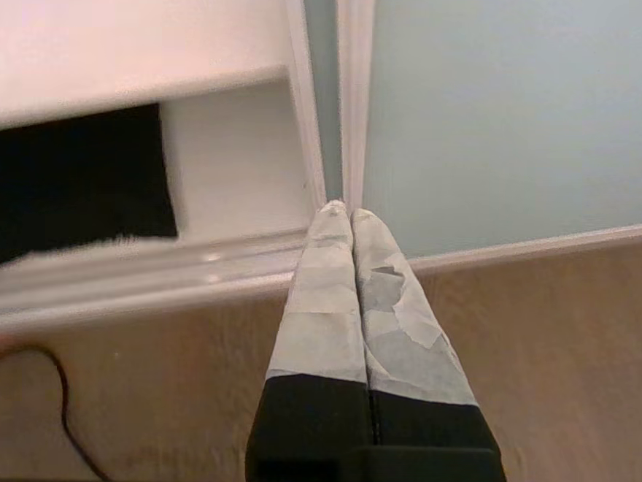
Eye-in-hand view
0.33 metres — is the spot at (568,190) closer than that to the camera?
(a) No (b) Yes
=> a
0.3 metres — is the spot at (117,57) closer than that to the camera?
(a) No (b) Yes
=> a
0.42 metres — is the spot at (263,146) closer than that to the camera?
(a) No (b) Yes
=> a
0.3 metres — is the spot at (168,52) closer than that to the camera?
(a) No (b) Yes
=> a
